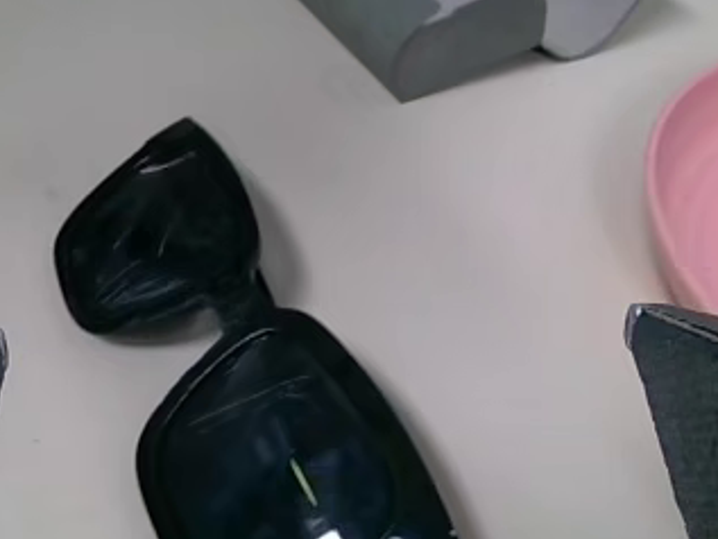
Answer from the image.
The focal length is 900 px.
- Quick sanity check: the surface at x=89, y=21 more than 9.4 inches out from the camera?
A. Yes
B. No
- A
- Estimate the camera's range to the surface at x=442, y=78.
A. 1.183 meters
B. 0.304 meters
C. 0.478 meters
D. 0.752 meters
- B
